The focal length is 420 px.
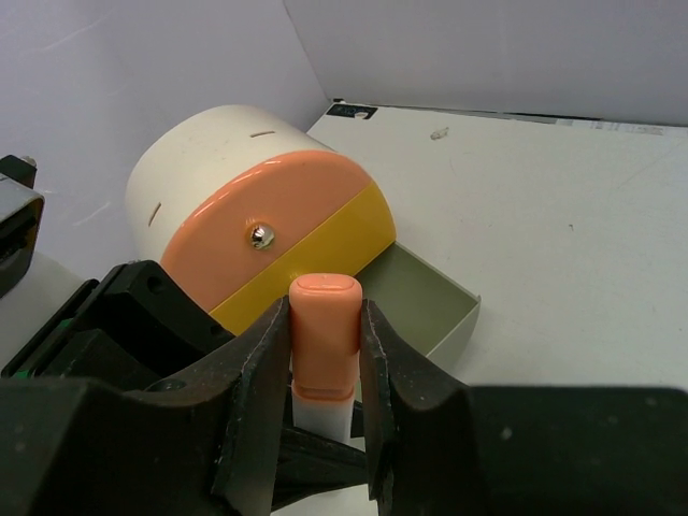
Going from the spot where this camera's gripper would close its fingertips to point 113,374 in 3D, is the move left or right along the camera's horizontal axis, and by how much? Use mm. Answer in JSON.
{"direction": "left", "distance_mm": 68}

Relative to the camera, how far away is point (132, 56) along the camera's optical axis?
0.58m

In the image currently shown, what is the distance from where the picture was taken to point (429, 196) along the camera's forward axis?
587mm

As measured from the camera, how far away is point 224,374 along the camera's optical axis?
8.3cm

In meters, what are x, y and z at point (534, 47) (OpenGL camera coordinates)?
(0.253, 0.288, -0.555)

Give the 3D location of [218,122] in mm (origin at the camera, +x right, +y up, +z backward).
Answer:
(-119, 134, -396)

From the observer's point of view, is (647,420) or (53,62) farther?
(53,62)

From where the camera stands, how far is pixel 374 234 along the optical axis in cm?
41.1

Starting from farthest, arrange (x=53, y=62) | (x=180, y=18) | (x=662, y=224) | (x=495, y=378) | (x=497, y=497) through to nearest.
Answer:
(x=180, y=18) > (x=53, y=62) > (x=662, y=224) > (x=495, y=378) > (x=497, y=497)

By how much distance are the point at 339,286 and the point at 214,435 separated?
0.260 ft

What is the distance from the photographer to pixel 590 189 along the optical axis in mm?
498

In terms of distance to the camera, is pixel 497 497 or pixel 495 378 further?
pixel 495 378

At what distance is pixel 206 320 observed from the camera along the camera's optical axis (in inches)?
7.02

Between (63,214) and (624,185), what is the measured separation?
72.2 cm

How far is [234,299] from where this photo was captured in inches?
14.01

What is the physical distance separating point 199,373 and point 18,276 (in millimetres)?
99

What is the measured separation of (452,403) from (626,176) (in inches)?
22.37

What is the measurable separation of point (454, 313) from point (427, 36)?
0.46 meters

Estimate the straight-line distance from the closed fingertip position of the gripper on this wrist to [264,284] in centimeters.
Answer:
22.5

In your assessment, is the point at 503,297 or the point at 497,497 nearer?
the point at 497,497

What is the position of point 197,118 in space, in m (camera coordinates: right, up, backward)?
(-0.145, 0.144, -0.414)

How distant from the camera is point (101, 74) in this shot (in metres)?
0.56

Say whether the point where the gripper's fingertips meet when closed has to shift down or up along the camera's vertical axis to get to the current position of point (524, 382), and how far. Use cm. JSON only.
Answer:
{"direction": "down", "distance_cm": 9.5}

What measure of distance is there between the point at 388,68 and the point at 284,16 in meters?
0.21

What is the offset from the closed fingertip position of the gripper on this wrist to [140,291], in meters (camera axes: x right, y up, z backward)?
(-0.070, 0.006, -0.007)

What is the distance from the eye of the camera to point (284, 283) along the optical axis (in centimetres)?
37.5

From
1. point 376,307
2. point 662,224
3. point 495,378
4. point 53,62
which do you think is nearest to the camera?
point 376,307
